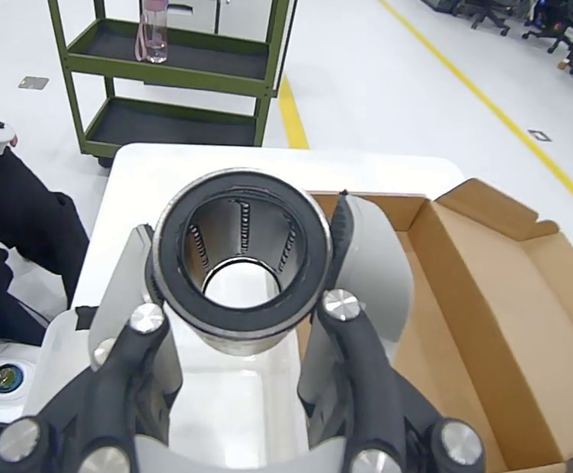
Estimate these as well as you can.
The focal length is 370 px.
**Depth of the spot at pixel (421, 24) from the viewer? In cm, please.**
315.8 cm

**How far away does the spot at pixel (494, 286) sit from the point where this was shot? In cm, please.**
41.8 cm

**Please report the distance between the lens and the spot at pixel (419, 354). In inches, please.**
16.1 in

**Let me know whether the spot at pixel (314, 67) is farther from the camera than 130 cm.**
yep

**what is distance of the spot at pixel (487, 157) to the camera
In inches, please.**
71.9 in

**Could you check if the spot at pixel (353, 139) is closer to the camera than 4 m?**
yep

